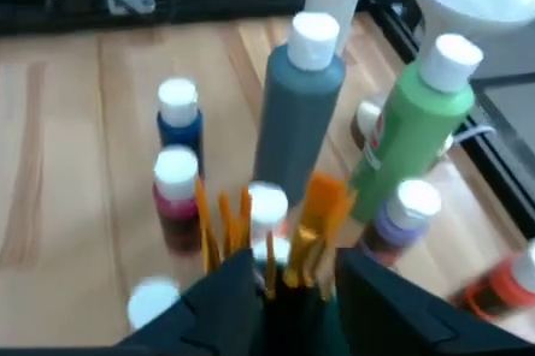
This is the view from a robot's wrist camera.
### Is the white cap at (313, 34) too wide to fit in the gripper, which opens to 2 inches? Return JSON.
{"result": false}

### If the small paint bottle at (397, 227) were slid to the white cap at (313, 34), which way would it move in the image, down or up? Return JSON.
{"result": "up"}

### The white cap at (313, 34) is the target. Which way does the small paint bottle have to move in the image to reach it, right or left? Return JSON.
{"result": "left"}

